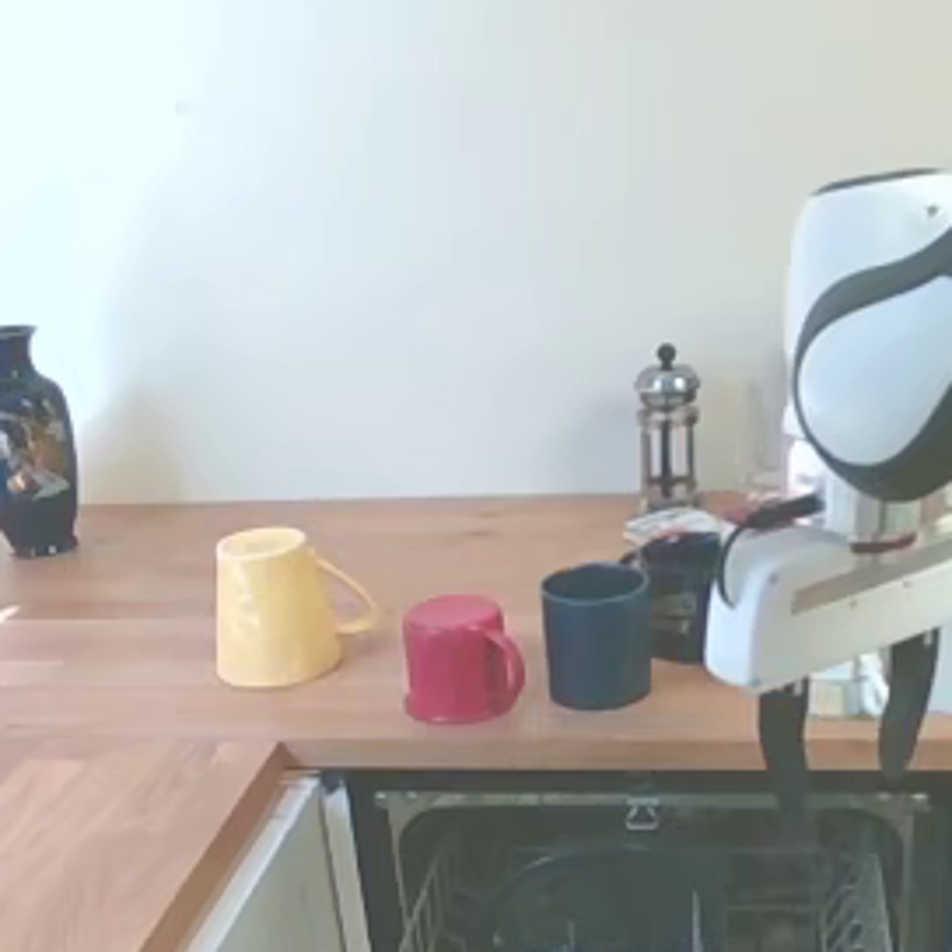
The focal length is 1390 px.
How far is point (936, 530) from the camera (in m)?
0.778
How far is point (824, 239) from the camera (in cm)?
69.3
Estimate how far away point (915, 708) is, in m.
0.839
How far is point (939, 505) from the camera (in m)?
0.749
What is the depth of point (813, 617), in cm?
75.3
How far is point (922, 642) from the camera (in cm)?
82.4
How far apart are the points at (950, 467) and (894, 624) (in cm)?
21.0
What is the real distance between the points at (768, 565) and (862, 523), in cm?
5.7
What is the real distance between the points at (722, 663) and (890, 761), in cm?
17.5
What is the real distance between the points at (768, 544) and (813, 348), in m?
0.143
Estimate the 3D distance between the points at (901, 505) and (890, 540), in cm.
3.0
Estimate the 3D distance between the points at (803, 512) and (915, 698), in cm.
16.4
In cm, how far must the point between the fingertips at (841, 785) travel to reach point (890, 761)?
4.1
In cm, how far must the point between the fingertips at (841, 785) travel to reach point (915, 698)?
6.8
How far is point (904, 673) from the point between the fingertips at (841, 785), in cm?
7.7
